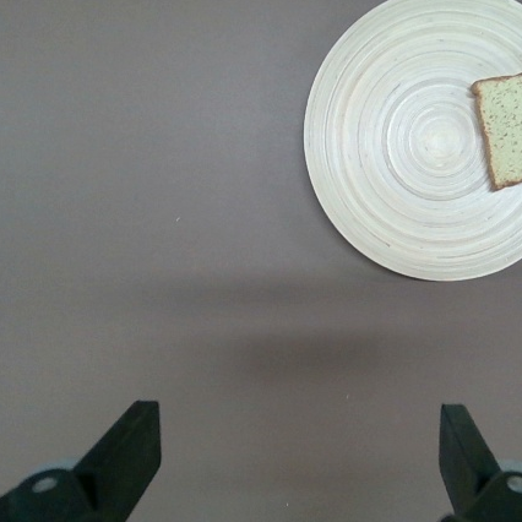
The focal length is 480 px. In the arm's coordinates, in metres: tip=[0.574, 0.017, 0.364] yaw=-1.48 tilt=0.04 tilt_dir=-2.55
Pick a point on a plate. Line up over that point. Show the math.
Plate: at (392, 135)
Going straight down, the gripper lands at: (317, 248)
Gap right in the image ≈ 0.084 m
Gap up in the image ≈ 0.123 m
Image right, in the arm's axes = (cos(yaw), sin(yaw)) = (cos(-1.48), sin(-1.48)) = (0.091, -0.996)
Image up, in the arm's axes = (-sin(yaw), cos(yaw)) = (0.996, 0.091)
Move = gap right * image right + gap up * image up = 0.084 * (0.091, -0.996) + 0.123 * (0.996, 0.091) = (0.130, -0.072) m
Target = tip + move = (0.574, 0.017) + (0.130, -0.072) = (0.704, -0.055) m
Length of the move = sqrt(0.130^2 + (-0.072)^2) = 0.149 m
Lined up to begin with (within 0.02 m)? 0.149 >= 0.02, so no
